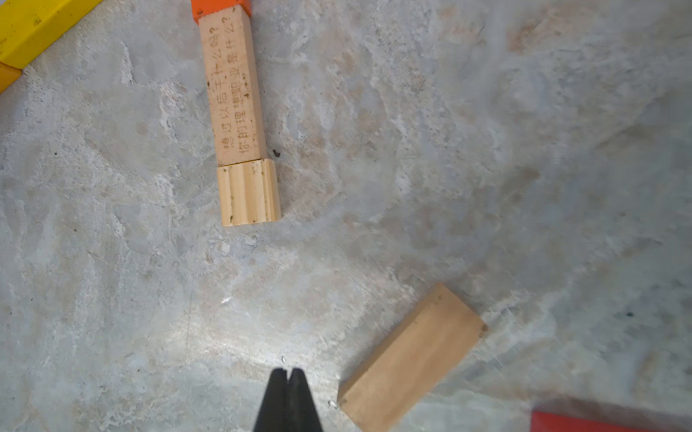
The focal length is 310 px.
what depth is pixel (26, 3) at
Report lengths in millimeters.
I'd estimate 158 millimeters.
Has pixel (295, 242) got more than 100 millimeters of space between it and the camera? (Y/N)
Y
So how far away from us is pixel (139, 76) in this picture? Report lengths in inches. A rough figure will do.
Its depth is about 7 inches.
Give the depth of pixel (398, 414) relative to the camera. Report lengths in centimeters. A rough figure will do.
Roughly 16 centimeters.
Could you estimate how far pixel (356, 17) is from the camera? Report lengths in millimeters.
About 163 millimeters.
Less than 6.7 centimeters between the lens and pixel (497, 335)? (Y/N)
N
